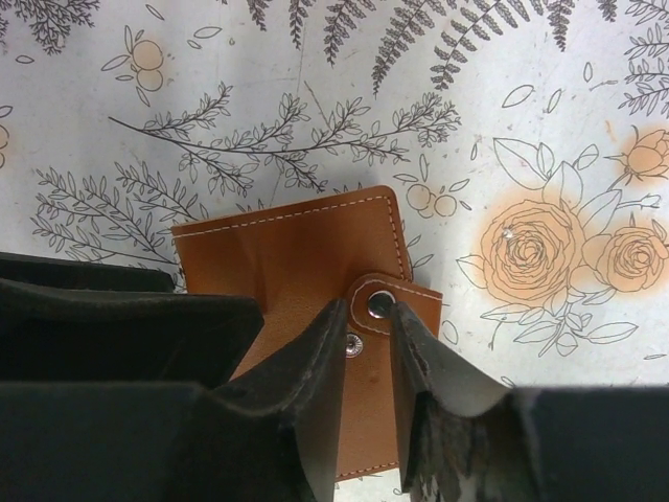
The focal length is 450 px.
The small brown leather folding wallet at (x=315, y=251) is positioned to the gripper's left.
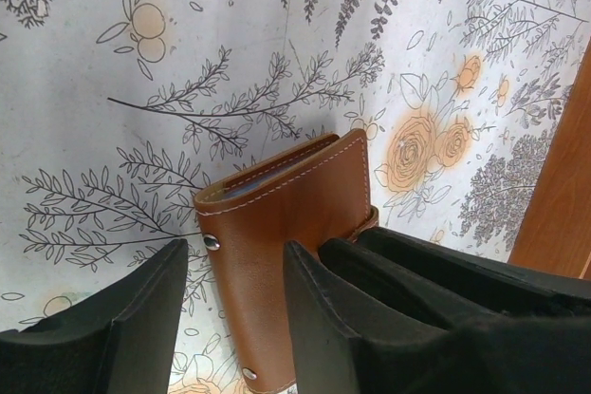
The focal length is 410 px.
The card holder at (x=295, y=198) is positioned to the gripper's right.
